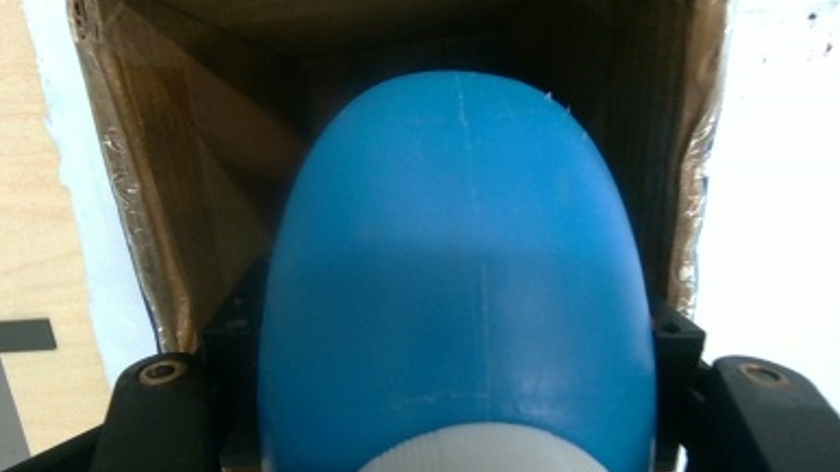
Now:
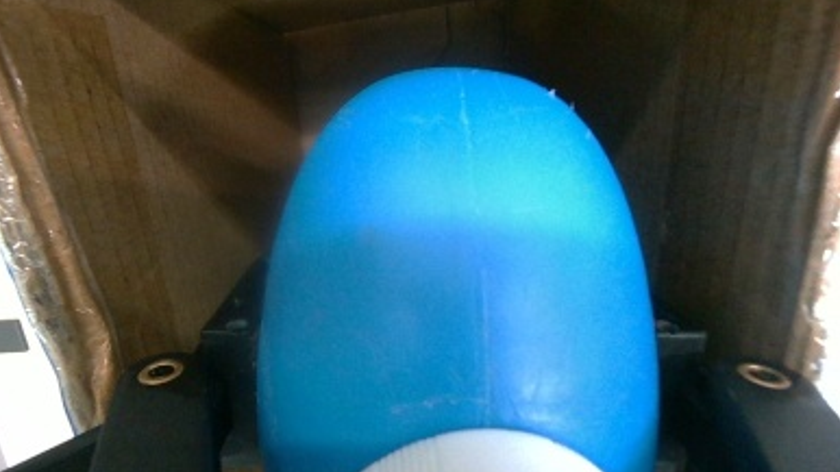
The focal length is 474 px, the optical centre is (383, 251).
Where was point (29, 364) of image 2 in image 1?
[54, 361]
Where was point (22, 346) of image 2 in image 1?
[50, 345]
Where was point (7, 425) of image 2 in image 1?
[33, 419]
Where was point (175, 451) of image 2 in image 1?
on the gripper
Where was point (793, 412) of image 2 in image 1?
on the gripper
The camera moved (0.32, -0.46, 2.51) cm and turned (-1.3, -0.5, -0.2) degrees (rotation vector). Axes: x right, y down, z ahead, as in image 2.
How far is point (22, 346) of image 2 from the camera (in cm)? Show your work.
In image 1: (50, 345)
Lens distortion: small
Corrected for the turn = (50, 345) rotated by (1.3, 0.5, 0.2) degrees = (57, 332)
Shift in x = 57 - 22 = 35 px
Pixels from centre = 57 - 383 = -326 px
Depth = (focal length * move right - pixels from centre * move ahead) / shift = (474 * 0.32 - (-326) * 2.51) / 35 = (151.68 - (-818.26)) / 35 = 969.94 / 35 = 27.7 cm
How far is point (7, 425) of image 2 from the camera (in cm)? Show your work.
In image 1: (33, 419)
Lens distortion: small
Corrected for the turn = (33, 419) rotated by (1.3, 0.5, 0.2) degrees = (41, 405)
Shift in x = 41 - 7 = 34 px
Pixels from centre = 41 - 383 = -342 px
Depth = (focal length * move right - pixels from centre * move ahead) / shift = (474 * 0.32 - (-342) * 2.51) / 34 = (151.68 - (-858.42)) / 34 = 1010.1 / 34 = 29.7 cm
